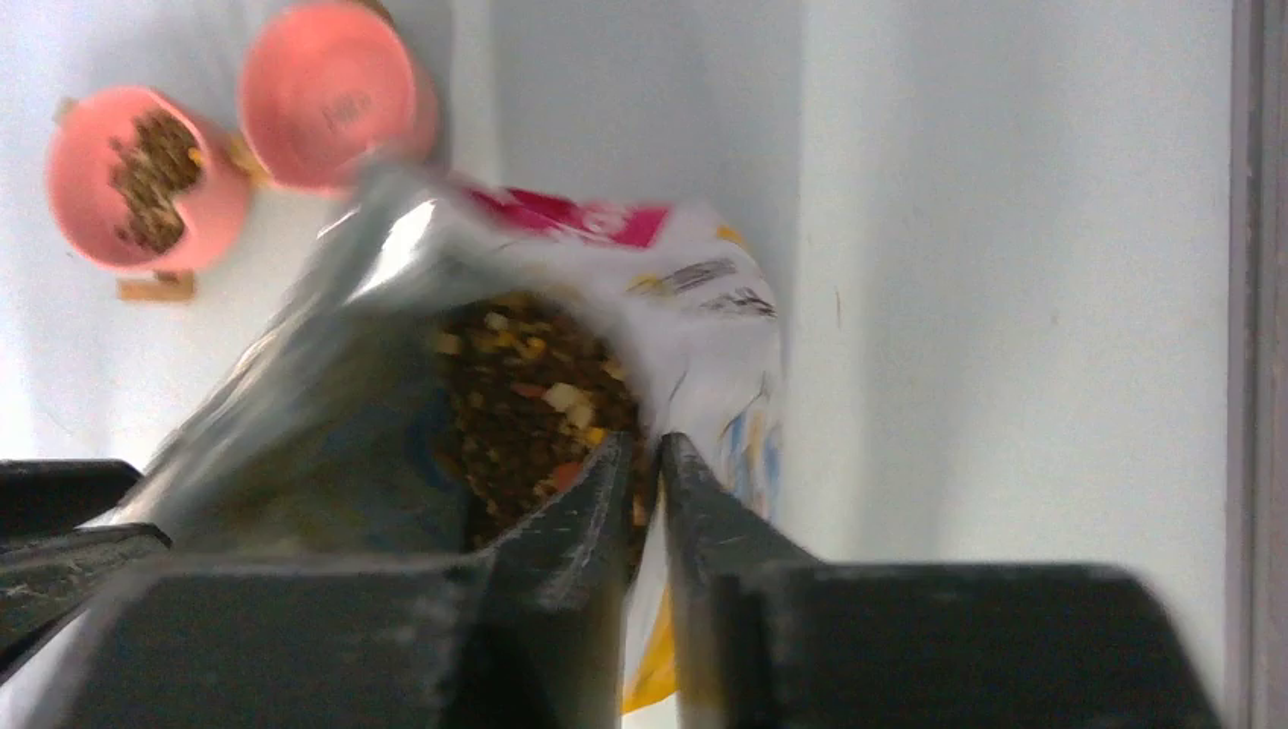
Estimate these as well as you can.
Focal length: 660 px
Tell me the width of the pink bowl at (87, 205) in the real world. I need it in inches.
5.4 inches
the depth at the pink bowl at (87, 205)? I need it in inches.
18.6 inches
